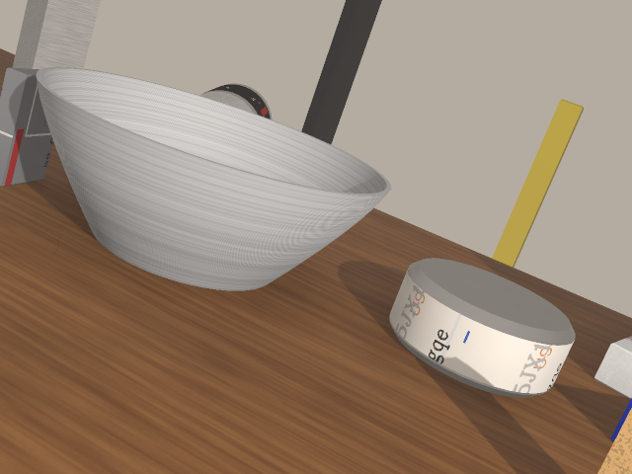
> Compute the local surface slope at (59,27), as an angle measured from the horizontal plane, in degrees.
90°
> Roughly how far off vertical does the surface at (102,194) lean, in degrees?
33°
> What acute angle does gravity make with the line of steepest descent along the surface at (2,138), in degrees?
0°
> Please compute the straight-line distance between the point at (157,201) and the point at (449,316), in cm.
13.7 centimeters
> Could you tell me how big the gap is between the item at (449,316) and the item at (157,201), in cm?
3.4 centimeters
